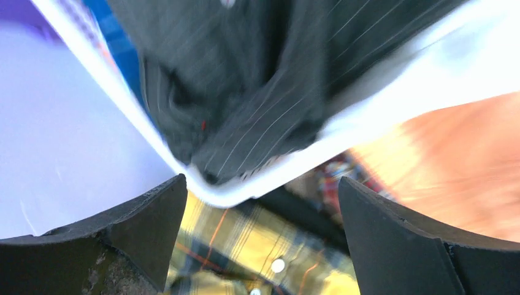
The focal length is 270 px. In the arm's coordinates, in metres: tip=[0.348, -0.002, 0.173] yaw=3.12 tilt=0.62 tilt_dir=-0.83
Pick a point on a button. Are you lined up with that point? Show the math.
Button: pixel (278, 263)
Where the gripper would land, going straight down: (289, 151)
Gap right in the picture: about -0.015 m
Gap up in the picture: about -0.150 m
Picture right, in the arm's axes = (cos(yaw), sin(yaw)) = (cos(3.12), sin(3.12)) = (-1.000, 0.022)
Picture up, in the arm's axes = (-sin(yaw), cos(yaw)) = (-0.022, -1.000)
Move = gap right * picture right + gap up * picture up = -0.015 * (-1.000, 0.022) + (-0.150) * (-0.022, -1.000) = (0.018, 0.150) m
Goal = tip + move = (0.348, -0.002) + (0.018, 0.150) = (0.366, 0.148) m
Length of the move = sqrt(0.018^2 + 0.150^2) = 0.151 m
Lined up (within 0.02 m)? 0.151 >= 0.02, so no
